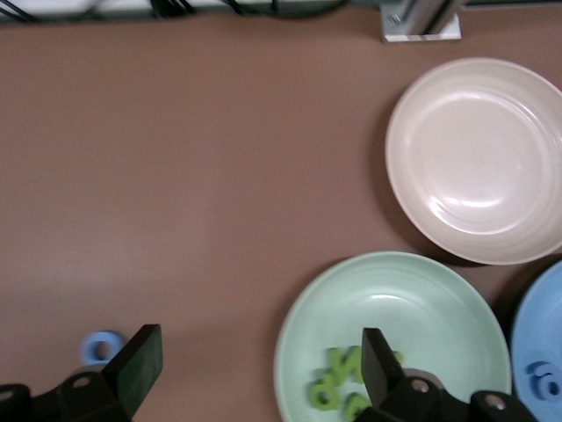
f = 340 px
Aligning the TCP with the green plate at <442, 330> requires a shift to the right.
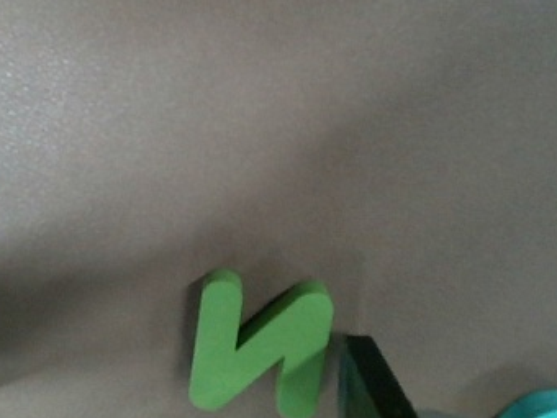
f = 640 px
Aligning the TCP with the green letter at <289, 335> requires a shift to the right.
